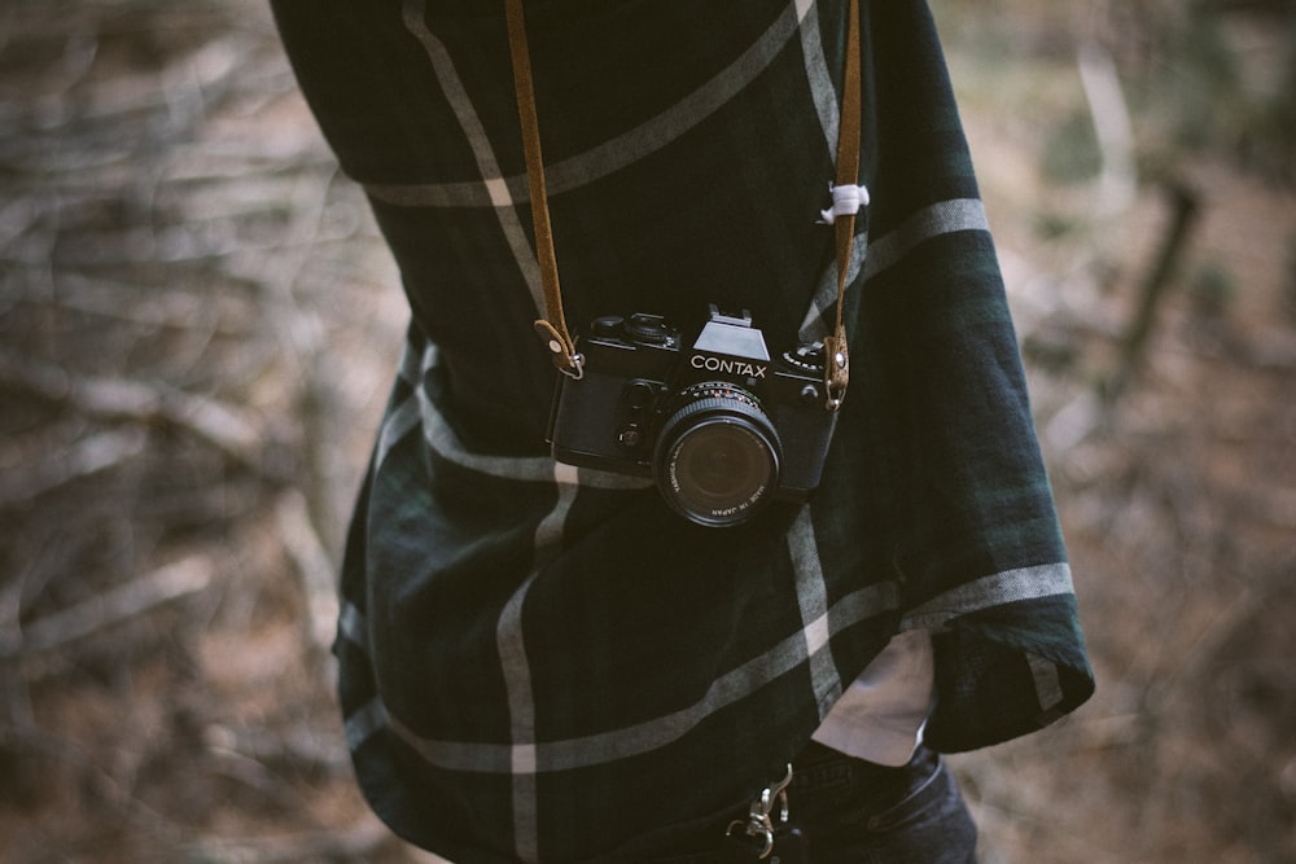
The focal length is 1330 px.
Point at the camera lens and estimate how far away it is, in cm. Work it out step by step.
Location: (718, 457)
Endpoints: (704, 523), (732, 389)
Size in the image = √((732 - 704)² + (523 - 389)²) = 137 px
True size ≈ 6.8 cm
Distance from the camera = focal length · true size / size in the image = 1330 · 6.8 / 137 = 66.0 cm
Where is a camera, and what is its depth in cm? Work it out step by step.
Location: (697, 415)
Endpoints: (560, 386), (830, 441)
Size in the image = √((830 - 560)² + (441 - 386)²) = 276 px
True size ≈ 13.7 cm
Distance from the camera = focal length · true size / size in the image = 1330 · 13.7 / 276 = 66.0 cm
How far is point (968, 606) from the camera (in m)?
0.644
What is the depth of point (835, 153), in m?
0.665
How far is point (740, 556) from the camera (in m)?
0.684
